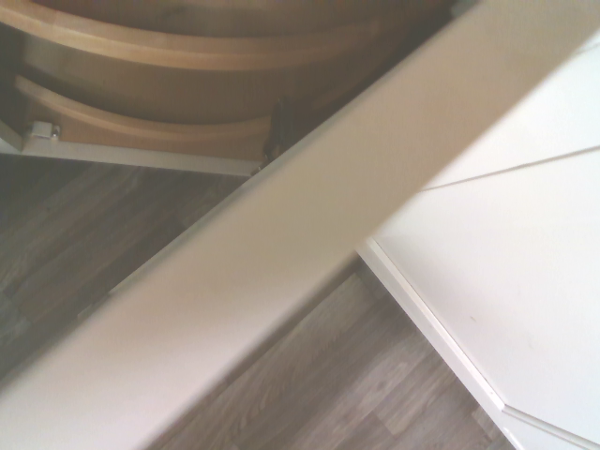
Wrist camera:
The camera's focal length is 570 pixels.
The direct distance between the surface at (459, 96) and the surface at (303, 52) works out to 0.372 metres.
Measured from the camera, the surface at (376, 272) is 0.853 metres away.
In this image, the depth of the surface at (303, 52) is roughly 0.456 metres.
